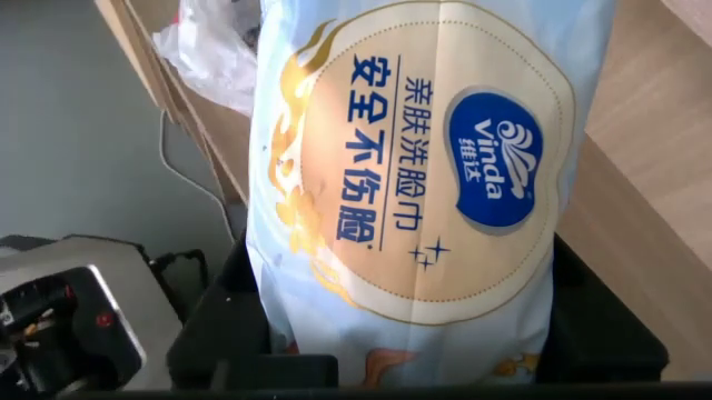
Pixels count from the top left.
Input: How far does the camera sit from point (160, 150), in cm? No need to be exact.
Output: 108cm
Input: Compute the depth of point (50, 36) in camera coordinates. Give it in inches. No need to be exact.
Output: 45in
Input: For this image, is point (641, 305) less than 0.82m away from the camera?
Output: Yes
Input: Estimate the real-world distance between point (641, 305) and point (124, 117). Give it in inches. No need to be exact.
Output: 51in
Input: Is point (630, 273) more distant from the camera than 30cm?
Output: Yes
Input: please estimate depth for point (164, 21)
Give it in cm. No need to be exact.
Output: 47cm
